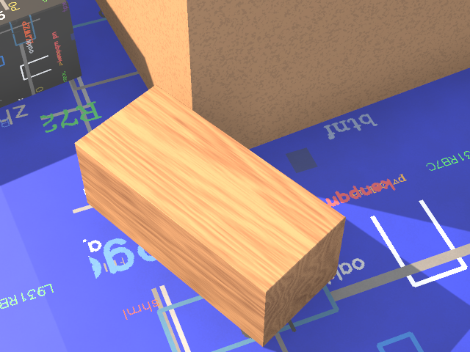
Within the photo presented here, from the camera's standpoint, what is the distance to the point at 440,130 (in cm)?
51.2

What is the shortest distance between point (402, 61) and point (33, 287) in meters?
0.245

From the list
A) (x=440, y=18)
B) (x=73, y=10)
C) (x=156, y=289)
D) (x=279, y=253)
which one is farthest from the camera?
(x=73, y=10)

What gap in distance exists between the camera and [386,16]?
47.2 cm

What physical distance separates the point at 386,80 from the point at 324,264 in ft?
0.468

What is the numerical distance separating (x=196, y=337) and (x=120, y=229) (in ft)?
0.254

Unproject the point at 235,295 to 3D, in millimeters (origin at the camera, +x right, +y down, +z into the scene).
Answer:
(0, 56, 408)

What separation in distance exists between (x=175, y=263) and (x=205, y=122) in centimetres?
7.4

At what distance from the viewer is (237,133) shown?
487 mm

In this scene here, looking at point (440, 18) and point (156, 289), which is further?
point (440, 18)

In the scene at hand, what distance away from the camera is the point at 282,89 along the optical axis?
0.476 meters

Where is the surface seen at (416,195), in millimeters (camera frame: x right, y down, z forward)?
(100, 11, 481)

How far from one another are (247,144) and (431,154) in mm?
106

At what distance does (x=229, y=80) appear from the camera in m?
0.451

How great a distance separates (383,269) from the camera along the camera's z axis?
450mm

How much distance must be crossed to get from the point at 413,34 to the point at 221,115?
0.399ft

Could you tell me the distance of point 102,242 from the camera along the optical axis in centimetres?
46.1

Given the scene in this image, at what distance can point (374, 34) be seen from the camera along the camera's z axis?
478 millimetres

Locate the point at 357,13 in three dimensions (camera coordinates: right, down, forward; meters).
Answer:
(0.065, -0.086, 0.459)

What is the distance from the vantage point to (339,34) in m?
0.464

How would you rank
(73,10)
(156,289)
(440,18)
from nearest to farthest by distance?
1. (156,289)
2. (440,18)
3. (73,10)

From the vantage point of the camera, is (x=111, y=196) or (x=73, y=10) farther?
(x=73, y=10)
